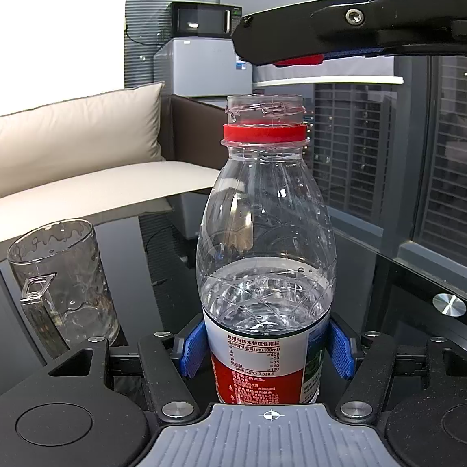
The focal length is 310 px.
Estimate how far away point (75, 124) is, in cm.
100.2
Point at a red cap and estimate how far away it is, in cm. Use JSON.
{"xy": [234, 132], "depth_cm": 10.2}
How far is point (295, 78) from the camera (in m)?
1.408
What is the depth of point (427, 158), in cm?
114.9
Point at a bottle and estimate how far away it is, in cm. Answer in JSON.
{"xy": [266, 244], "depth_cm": 10.7}
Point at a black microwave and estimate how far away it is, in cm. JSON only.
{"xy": [205, 20], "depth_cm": 141.3}
